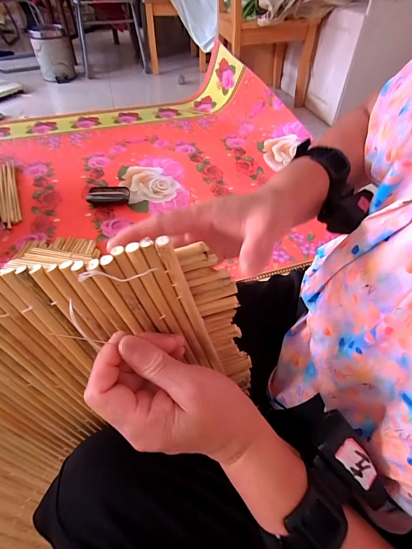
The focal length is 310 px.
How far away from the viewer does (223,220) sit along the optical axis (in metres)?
0.239

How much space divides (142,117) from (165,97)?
649 mm

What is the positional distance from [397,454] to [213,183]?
1.151m

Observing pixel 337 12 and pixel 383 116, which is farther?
pixel 337 12

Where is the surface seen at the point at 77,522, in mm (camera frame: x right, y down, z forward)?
(-101, 195, 243)

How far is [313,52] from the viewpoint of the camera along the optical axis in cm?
162.7

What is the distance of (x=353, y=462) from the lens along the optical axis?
22.7 cm

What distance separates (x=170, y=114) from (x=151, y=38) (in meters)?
0.848

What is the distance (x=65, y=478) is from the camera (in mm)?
266

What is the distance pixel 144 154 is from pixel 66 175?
0.354m

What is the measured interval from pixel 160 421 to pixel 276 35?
1.840 meters

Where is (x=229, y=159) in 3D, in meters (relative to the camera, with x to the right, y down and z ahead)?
(0.104, -0.511, 1.375)

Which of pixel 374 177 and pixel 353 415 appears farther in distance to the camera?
pixel 374 177

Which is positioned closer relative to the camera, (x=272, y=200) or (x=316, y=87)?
(x=272, y=200)

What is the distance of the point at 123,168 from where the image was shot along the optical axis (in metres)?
1.365

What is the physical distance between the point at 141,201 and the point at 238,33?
96.7 centimetres

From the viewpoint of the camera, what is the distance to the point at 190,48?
2.179 meters

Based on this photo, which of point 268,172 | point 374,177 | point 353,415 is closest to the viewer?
point 353,415

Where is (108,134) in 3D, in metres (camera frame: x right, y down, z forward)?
(-0.487, -0.697, 1.548)

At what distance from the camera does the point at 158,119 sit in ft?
5.463

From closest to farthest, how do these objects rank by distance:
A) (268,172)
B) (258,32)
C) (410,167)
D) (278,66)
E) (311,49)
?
(410,167) → (268,172) → (258,32) → (311,49) → (278,66)

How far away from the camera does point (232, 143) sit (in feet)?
4.908

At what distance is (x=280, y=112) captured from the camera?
4.707 feet
